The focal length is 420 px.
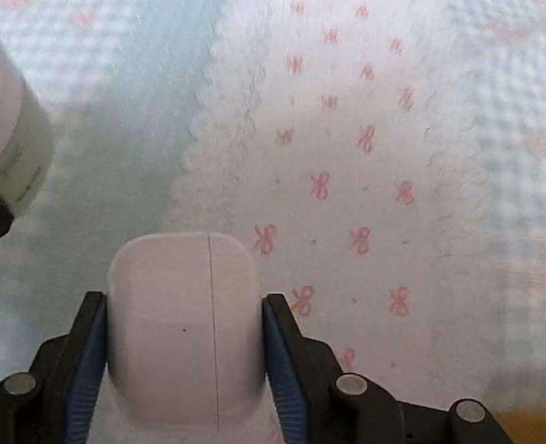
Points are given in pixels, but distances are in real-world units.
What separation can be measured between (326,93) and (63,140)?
0.594 feet

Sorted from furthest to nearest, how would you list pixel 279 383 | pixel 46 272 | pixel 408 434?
pixel 46 272 > pixel 279 383 > pixel 408 434

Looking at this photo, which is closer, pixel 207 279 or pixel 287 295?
pixel 207 279

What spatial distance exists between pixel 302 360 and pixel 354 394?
16mm

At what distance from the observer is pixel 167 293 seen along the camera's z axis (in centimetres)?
11.1

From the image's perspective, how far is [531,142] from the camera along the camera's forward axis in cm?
26.4

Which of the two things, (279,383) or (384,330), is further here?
(384,330)

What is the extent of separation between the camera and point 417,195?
24.4 centimetres

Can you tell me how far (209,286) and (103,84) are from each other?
8.56 inches

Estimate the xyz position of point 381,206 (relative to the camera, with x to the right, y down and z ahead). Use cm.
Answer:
(6.5, -0.8, 24.0)

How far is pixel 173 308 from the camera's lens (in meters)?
0.110

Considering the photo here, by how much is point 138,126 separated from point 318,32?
0.504 ft

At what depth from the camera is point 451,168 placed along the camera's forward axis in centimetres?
25.2

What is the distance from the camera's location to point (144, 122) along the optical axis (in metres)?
0.255

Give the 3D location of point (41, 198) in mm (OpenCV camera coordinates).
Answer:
(-144, -14, 229)

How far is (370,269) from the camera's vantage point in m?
0.226

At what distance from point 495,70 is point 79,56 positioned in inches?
13.22

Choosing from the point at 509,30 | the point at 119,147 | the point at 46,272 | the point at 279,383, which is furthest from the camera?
the point at 509,30

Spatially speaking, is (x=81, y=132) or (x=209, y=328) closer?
(x=209, y=328)

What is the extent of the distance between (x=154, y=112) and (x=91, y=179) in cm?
6.2

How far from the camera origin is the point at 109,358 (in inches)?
4.24

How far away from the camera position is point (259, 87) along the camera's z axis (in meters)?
0.269

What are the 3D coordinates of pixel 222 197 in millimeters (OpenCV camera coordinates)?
(-29, -14, 236)
